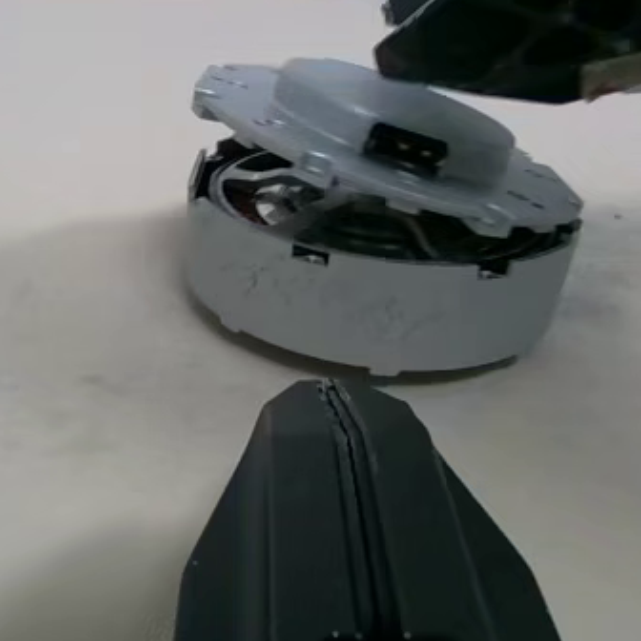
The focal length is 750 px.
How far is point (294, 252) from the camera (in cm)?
13.0
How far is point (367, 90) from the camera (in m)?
0.142
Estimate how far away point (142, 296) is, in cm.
15.9
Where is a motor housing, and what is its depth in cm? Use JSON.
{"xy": [369, 292], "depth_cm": 12.9}
